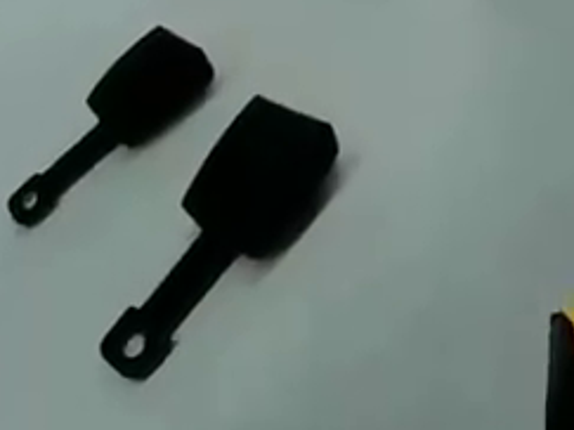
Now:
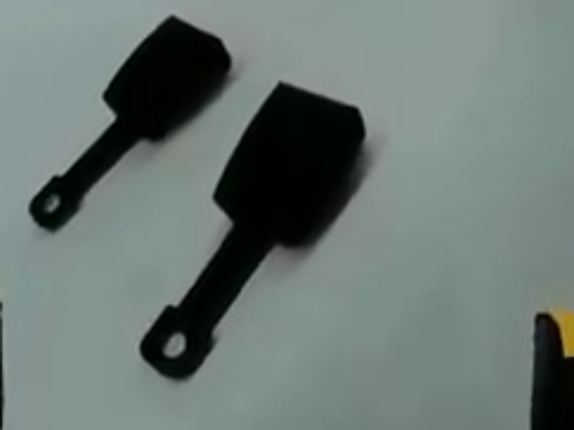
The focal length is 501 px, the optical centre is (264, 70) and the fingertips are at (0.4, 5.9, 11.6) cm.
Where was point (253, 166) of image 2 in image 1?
[223, 177]
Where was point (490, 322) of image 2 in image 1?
[457, 338]
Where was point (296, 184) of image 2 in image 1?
[264, 196]
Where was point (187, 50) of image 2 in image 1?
[170, 61]
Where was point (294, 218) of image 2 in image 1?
[260, 229]
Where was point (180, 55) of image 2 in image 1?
[163, 65]
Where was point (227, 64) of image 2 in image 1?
[210, 75]
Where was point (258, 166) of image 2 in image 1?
[228, 177]
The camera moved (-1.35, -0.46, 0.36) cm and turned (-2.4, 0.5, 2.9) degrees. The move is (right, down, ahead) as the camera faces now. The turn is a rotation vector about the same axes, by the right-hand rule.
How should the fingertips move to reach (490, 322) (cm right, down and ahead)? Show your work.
In image 1: (457, 338)
Lens distortion: too large to triangulate
Estimated depth ≈ 18.8 cm
Right of the camera ≈ 10.1 cm
Down from the camera ≈ 11.3 cm
From the fingertips = (right, down, depth) - fingertips = (10.1, 11.3, 18.8) - (0.4, 5.9, 11.6) = (9.7, 5.4, 7.2) cm
Between the fingers? no
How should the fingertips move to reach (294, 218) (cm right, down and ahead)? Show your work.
In image 1: (260, 229)
Lens distortion: small
With the camera's turn undone = (260, 229) rotated by (2.4, -0.5, -2.9) degrees = (263, 206)
Shift in x = 263 - 294 = -31 px
Pixels from centre = 263 - 264 = -1 px
Depth = (focal length × move right - pixels from centre × move ahead) / shift = (501 × (-1.35) - (-1) × 0.36) / (-31) = (-676.35 - (-0.36)) / (-31) = -675.99 / (-31) = 21.8 cm
Right of the camera ≈ 1.3 cm
Down from the camera ≈ 6.6 cm
From the fingertips = (right, down, depth) - fingertips = (1.3, 6.6, 21.8) - (0.4, 5.9, 11.6) = (0.9, 0.7, 10.2) cm
Between the fingers? no
